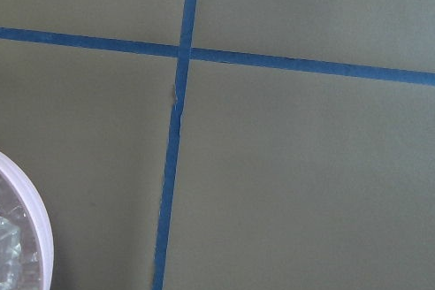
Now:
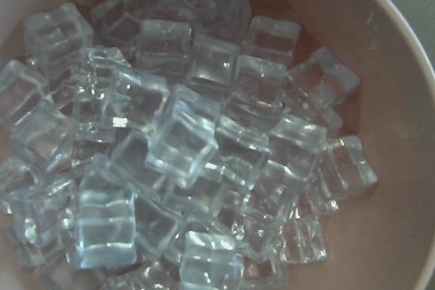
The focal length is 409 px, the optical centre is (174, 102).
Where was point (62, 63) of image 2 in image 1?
out of view
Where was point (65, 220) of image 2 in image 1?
out of view
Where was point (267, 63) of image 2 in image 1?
out of view
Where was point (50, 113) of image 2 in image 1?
out of view
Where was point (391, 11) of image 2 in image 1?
out of view
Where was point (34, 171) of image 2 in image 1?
out of view
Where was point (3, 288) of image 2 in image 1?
out of view
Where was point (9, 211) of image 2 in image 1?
out of view
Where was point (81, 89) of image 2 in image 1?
out of view
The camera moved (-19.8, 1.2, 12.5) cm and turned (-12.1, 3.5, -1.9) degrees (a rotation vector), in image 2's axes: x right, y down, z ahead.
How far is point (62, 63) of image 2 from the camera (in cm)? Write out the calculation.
Match in image 1: out of view, so can't triangulate
Depth ≈ 18.2 cm
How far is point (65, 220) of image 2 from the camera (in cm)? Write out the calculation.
Match in image 1: out of view, so can't triangulate
Depth ≈ 18.0 cm
